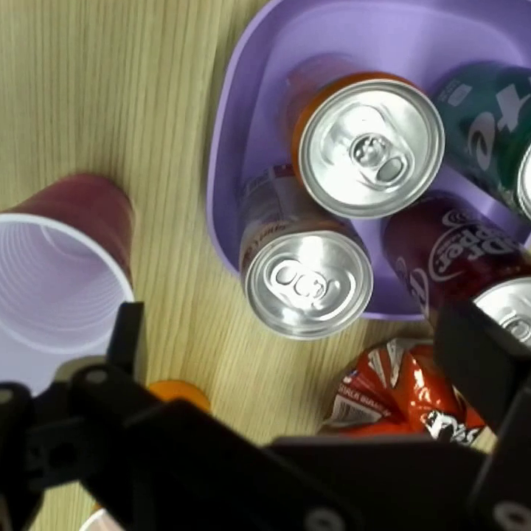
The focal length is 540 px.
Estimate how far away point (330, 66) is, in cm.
26.5
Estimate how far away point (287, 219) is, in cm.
23.0
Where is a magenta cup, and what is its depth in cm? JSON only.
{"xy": [26, 273], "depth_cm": 29.1}
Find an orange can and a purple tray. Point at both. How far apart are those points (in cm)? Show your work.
Orange can: at (363, 127), depth ≈ 20.3 cm
Purple tray: at (409, 37), depth ≈ 28.6 cm
Difference in the image plane ≈ 8.6 cm
Depth difference = 28.6 − 20.3 = 8.3 cm
Distance = √(difference in the image plane² + depth difference²) = √(8.6² + 8.3²) = 12.0 cm
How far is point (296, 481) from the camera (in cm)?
7.7
